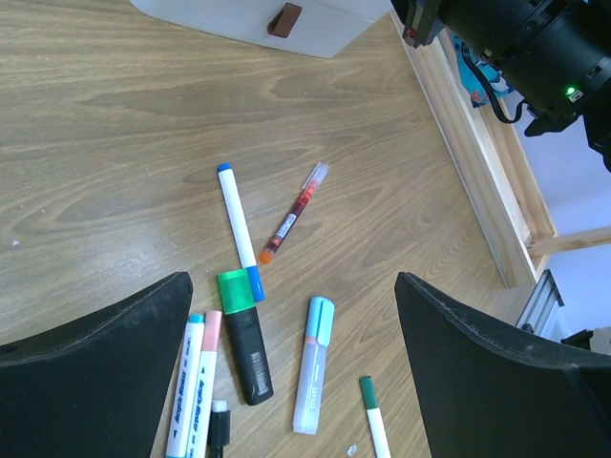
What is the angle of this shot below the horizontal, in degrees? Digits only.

46

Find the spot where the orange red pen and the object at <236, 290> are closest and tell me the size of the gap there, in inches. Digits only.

1.1

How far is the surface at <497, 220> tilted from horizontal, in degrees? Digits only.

90

